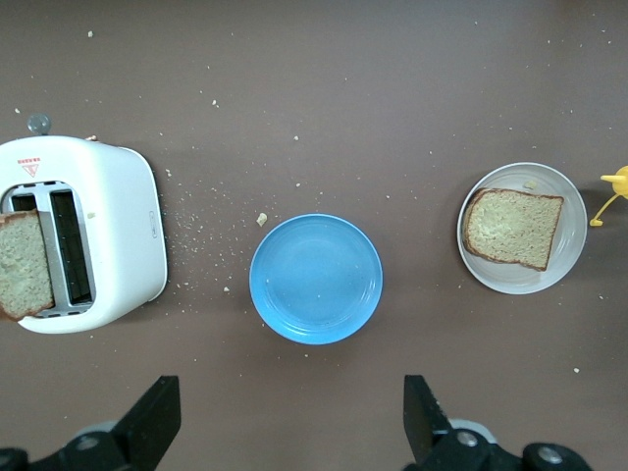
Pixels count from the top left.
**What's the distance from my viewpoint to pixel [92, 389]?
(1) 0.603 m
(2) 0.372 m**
(1)

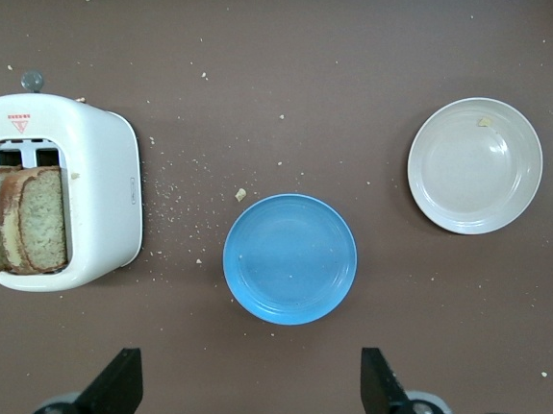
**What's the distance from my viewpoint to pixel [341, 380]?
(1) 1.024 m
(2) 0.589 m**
(2)

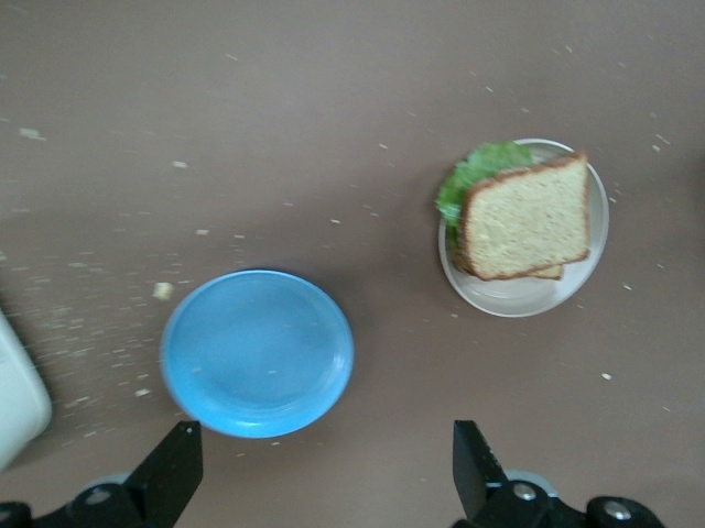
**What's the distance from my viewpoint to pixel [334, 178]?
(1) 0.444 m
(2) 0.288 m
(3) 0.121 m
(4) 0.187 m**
(1)

